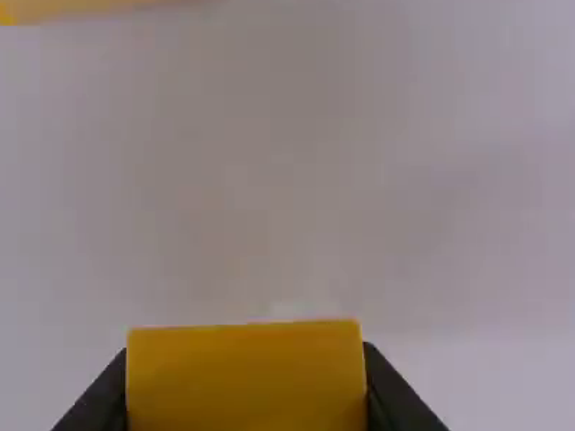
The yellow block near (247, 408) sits 21 millimetres from the gripper's fingertips.
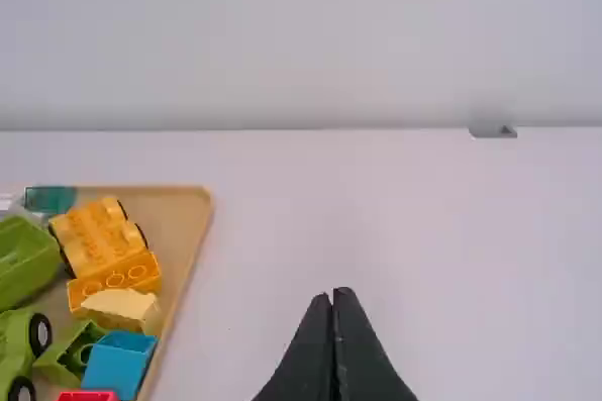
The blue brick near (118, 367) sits 215 millimetres from the gripper's fingertips.
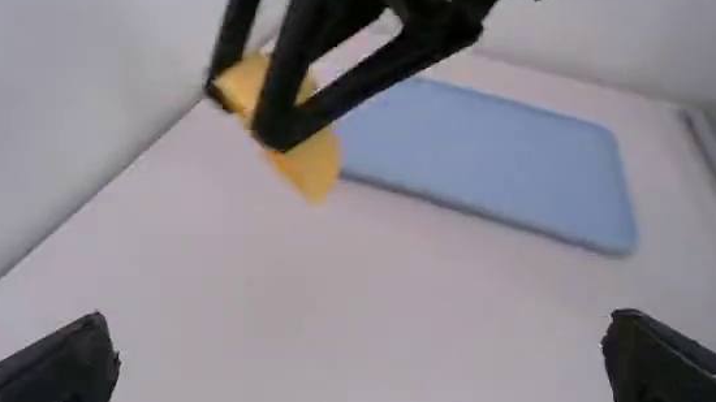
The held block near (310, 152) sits 94 millimetres from the gripper's fingertips.
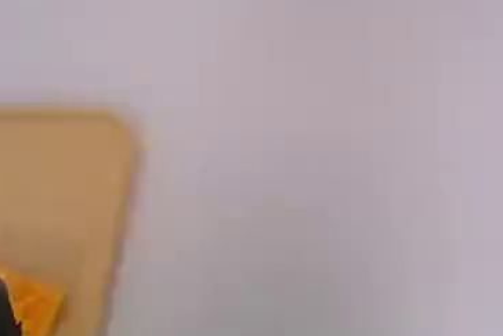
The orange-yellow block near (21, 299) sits 260 millimetres from the gripper's fingertips.
